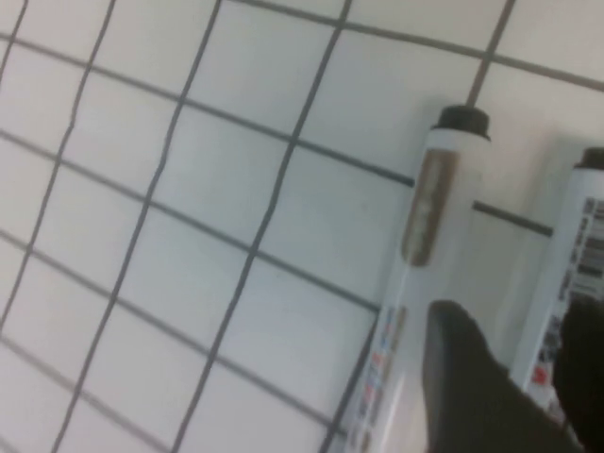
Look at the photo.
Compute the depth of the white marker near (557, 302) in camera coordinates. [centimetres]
About 14.1 centimeters

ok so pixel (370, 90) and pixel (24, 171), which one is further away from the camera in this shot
Pixel (24, 171)

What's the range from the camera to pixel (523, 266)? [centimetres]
About 15.6 centimeters

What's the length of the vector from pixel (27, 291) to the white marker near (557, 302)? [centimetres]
About 19.7 centimeters

